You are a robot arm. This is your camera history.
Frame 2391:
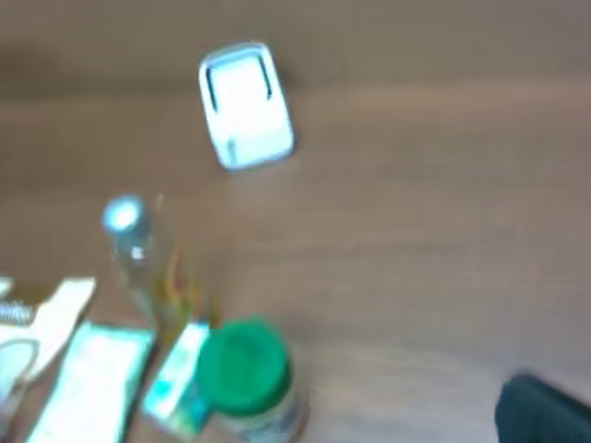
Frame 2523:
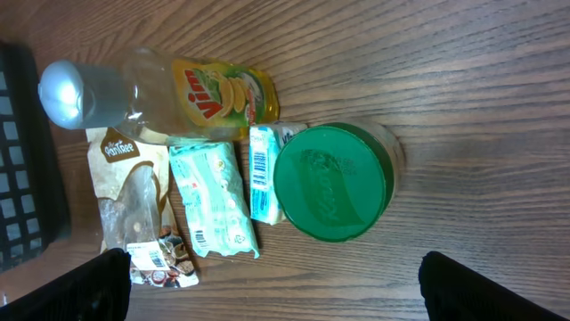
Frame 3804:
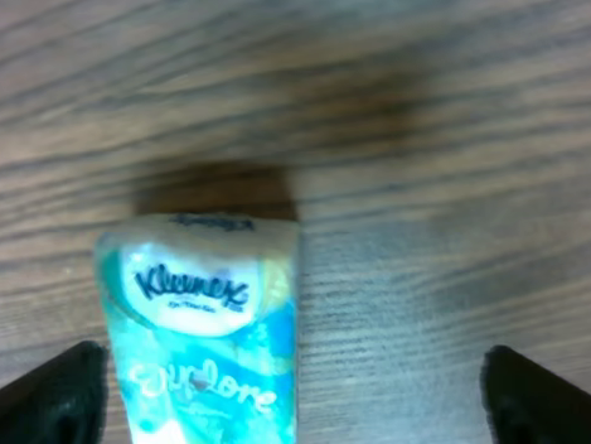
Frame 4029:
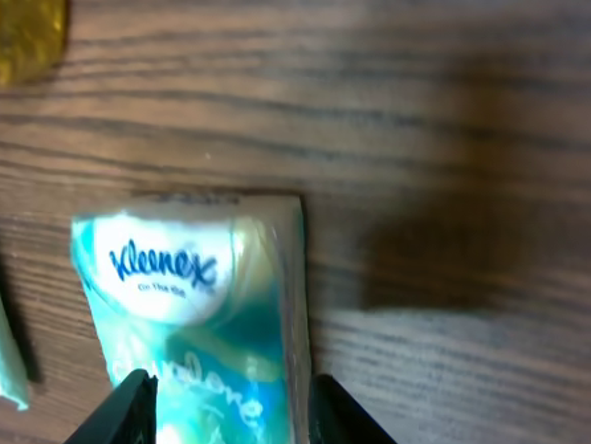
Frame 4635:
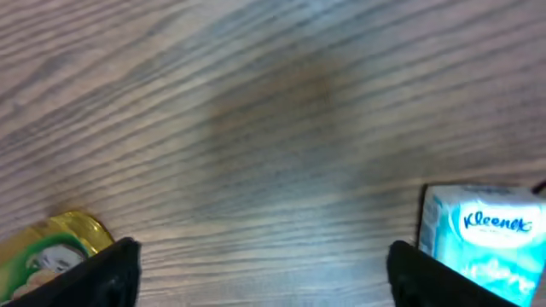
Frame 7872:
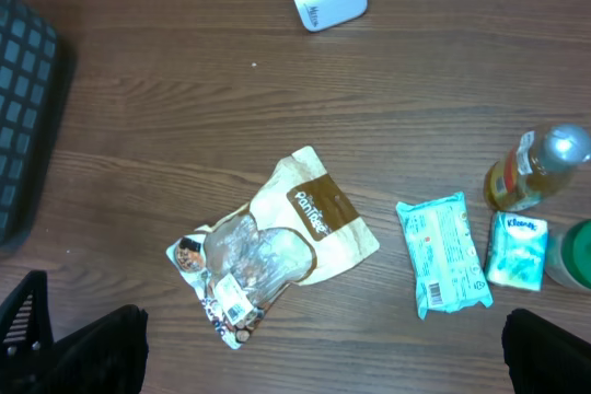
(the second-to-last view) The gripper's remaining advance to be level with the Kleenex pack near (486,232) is 0.037 metres.
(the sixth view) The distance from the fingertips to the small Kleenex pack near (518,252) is 0.334 metres.
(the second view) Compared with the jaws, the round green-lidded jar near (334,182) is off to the right.
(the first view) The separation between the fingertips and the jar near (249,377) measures 0.271 metres.
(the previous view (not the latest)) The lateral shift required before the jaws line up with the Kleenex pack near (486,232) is 0.108 metres right.
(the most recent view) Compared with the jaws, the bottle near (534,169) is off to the right.
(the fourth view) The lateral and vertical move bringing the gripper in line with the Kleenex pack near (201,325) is 0.009 metres left and 0.015 metres up.
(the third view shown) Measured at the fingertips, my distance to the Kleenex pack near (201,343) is 0.031 metres.
